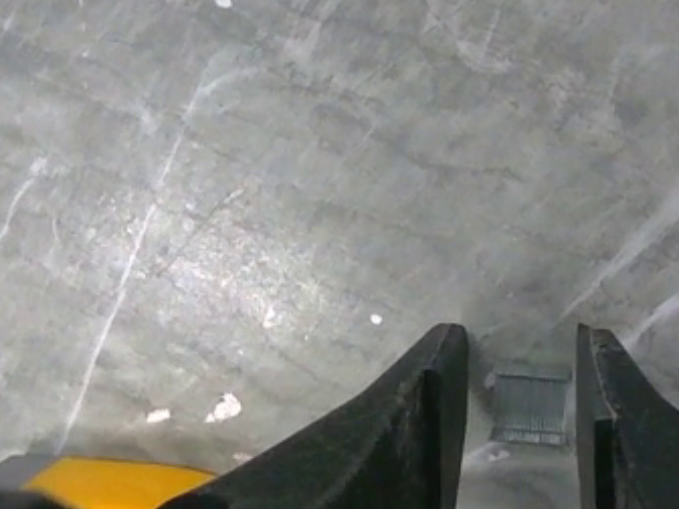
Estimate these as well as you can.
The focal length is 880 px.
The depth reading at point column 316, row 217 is 157 mm.
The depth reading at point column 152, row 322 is 170 mm.
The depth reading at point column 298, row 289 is 161 mm.
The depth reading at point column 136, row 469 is 172 mm.
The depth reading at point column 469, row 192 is 148 mm.
